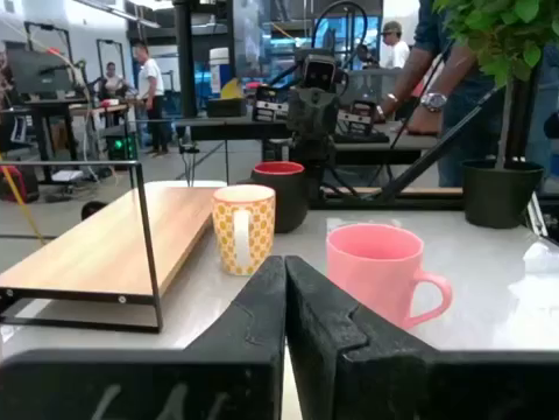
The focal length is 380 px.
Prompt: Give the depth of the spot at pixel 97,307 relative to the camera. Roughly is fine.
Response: approximately 42 centimeters

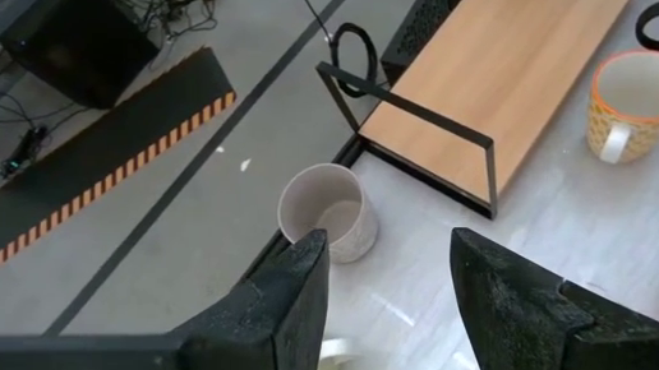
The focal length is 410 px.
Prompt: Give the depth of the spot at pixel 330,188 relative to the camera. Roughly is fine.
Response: approximately 51 centimeters

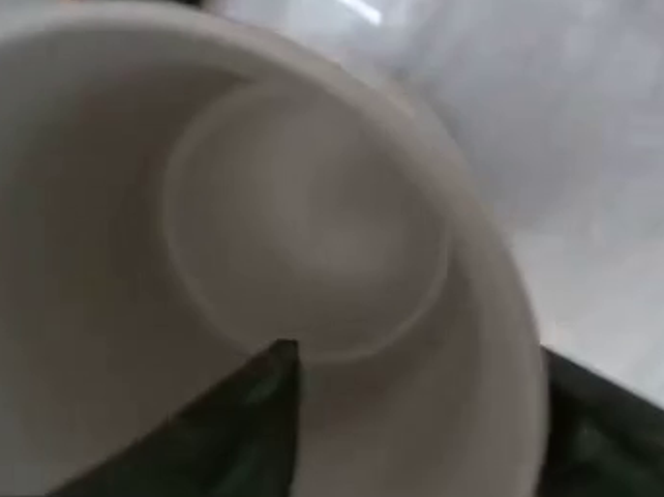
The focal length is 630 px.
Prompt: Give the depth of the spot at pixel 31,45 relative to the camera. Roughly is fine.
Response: approximately 7 centimeters

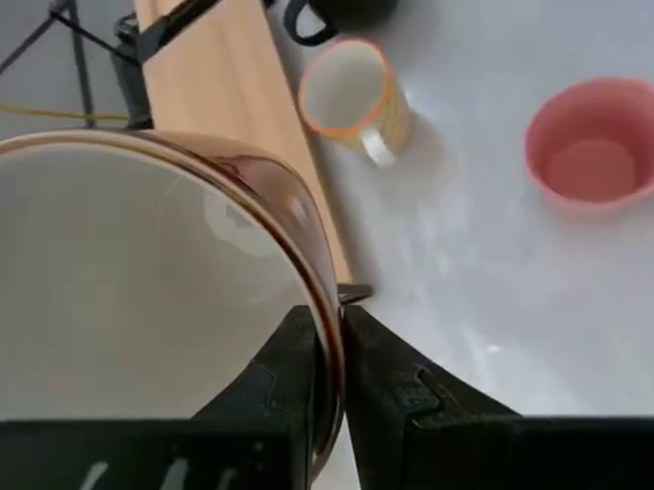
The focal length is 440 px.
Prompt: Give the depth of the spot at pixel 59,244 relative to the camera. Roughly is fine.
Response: approximately 12 centimeters

